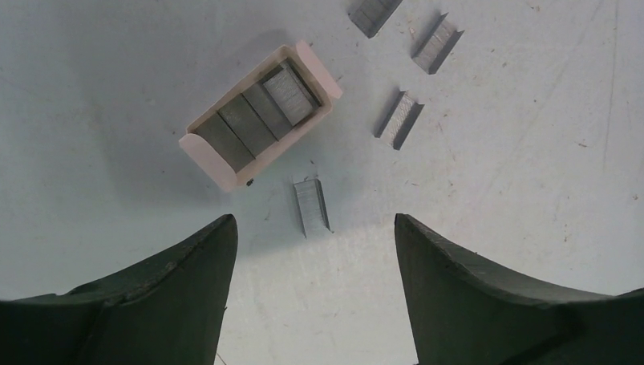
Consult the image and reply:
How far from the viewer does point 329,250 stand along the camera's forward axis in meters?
0.178

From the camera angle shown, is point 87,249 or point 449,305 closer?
point 449,305

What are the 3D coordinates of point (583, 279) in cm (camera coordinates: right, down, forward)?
(17.6, 6.6, 23.2)

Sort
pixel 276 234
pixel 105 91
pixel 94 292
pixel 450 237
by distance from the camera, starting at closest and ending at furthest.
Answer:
pixel 94 292, pixel 105 91, pixel 276 234, pixel 450 237

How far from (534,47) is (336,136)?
0.121 metres

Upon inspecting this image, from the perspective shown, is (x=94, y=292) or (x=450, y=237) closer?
(x=94, y=292)

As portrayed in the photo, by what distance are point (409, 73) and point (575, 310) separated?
0.473 feet

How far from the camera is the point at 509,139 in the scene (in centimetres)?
19.4

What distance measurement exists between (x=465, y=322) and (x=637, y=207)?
23.6cm

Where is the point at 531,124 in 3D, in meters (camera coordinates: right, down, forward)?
(0.119, -0.033, 0.195)

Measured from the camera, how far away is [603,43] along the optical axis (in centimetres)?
19.8

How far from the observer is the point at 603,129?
0.210 metres

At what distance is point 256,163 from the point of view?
0.151 meters

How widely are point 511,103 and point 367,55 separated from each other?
0.088m

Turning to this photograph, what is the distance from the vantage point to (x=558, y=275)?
22.5cm

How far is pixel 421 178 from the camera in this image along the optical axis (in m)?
0.183

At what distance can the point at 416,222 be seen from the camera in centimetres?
13.5

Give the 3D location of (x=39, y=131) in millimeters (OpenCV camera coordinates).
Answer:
(-112, -20, 134)

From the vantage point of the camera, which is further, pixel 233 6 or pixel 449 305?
pixel 233 6

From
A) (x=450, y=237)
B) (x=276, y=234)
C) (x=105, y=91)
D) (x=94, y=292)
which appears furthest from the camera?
(x=450, y=237)

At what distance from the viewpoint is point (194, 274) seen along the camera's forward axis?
0.321ft

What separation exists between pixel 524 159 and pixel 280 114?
0.144 meters

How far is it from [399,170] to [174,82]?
4.50 inches
